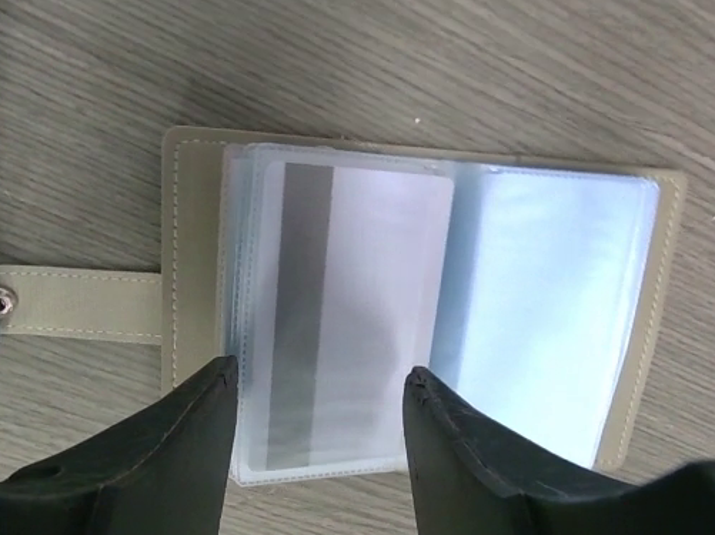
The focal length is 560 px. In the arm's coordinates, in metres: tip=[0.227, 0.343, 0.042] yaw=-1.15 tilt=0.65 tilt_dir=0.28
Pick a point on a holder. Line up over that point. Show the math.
Holder: at (191, 254)
Where the gripper would land: (315, 365)
Offset right in the image ≈ -0.035 m
Offset up in the image ≈ 0.030 m
Image right, in the arm's axes = (cos(yaw), sin(yaw)) = (cos(-1.15), sin(-1.15)) = (0.408, -0.913)
Image up, in the arm's axes = (-sin(yaw), cos(yaw)) = (0.913, 0.408)
Move = offset right · image right + offset up · image up = -0.035 · (0.408, -0.913) + 0.030 · (0.913, 0.408) = (0.013, 0.044) m
New position = tip + move = (0.227, 0.343) + (0.013, 0.044) = (0.240, 0.387) m
Distance to move = √(0.013² + 0.044²) = 0.046 m
Lined up already (within 0.02 m)? 0.046 ≥ 0.02, so no
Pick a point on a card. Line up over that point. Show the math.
Card: at (363, 297)
Where the gripper would land: (315, 365)
Offset right in the image ≈ 0.013 m
Offset up in the image ≈ 0.019 m
Image right, in the arm's axes = (cos(yaw), sin(yaw)) = (cos(-1.15), sin(-1.15)) = (0.408, -0.913)
Image up, in the arm's axes = (-sin(yaw), cos(yaw)) = (0.913, 0.408)
Move = offset right · image right + offset up · image up = 0.013 · (0.408, -0.913) + 0.019 · (0.913, 0.408) = (0.023, -0.004) m
New position = tip + move = (0.227, 0.343) + (0.023, -0.004) = (0.250, 0.339) m
Distance to move = √(0.023² + (-0.004)²) = 0.023 m
Lined up already (within 0.02 m)? 0.023 ≥ 0.02, so no
